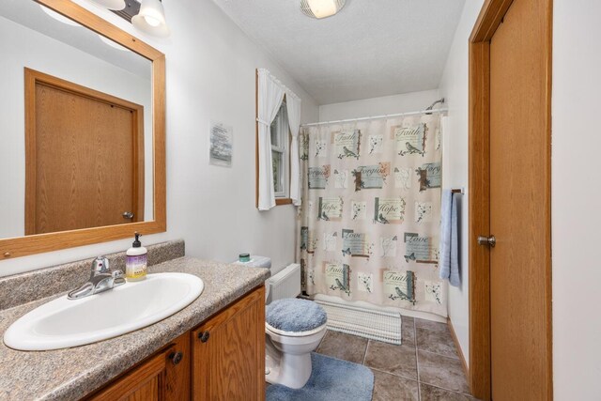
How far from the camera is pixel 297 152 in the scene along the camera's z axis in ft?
8.48

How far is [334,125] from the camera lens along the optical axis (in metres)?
2.60

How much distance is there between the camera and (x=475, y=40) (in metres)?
1.36

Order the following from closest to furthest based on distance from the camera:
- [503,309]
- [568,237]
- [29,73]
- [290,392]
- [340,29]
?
[568,237] < [29,73] < [503,309] < [290,392] < [340,29]

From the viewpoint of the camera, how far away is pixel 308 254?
2.69m

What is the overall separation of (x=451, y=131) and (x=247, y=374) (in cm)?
209

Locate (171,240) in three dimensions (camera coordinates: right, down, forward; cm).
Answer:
(-67, 21, 127)

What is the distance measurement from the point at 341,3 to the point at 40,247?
1918 millimetres

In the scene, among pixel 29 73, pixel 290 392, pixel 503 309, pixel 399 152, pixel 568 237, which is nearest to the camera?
pixel 568 237

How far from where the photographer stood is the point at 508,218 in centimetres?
111

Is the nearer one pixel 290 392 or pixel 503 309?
pixel 503 309

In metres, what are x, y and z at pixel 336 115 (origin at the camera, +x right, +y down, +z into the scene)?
(0.49, -1.14, 3.30)

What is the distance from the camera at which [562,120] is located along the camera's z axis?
65cm

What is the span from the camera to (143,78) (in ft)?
3.79

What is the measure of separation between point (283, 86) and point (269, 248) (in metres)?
1.49

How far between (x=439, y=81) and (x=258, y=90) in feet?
6.46

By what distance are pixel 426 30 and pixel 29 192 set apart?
7.98 ft

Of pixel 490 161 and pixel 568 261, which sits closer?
pixel 568 261

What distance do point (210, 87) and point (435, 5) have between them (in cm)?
153

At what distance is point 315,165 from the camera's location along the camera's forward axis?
8.75 feet

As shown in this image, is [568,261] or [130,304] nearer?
[568,261]

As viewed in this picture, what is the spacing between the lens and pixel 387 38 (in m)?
1.90

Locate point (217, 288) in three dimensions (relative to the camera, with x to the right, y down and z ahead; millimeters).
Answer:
(-299, 317, 878)
